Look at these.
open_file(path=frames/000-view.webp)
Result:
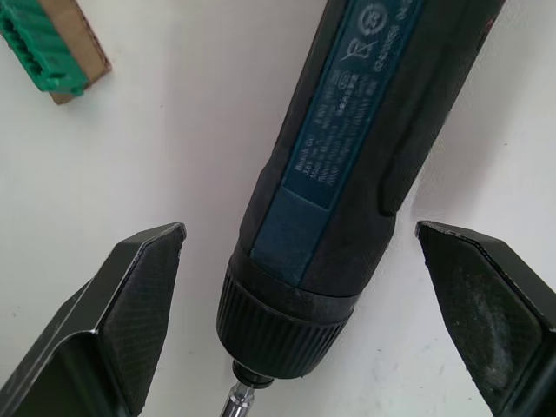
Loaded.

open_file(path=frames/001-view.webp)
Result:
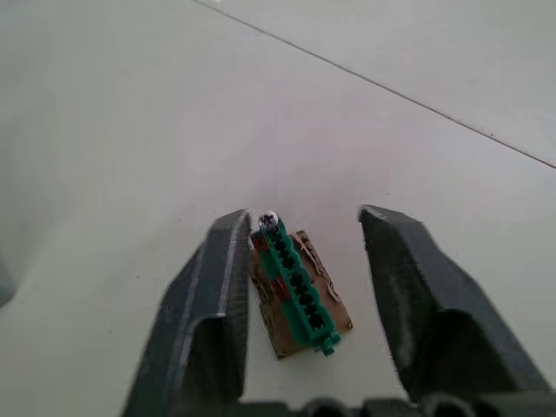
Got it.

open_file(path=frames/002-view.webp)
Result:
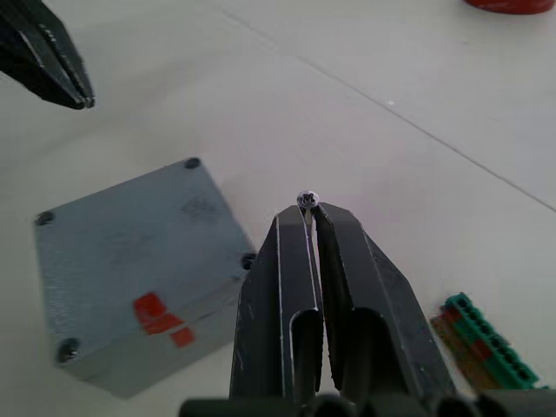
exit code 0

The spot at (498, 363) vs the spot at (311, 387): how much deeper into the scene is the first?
7.9 cm
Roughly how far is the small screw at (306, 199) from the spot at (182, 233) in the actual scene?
6.4 cm
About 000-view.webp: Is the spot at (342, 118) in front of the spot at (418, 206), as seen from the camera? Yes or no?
Yes
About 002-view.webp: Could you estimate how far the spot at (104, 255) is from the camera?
13.8 cm
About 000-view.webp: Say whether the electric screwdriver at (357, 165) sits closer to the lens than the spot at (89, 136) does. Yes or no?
Yes
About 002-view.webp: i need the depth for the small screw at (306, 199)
10.5 cm
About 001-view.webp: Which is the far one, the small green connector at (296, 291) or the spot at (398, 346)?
The small green connector at (296, 291)
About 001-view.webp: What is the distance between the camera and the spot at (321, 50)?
20.5 cm
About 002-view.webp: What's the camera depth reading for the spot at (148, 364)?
14.2 cm
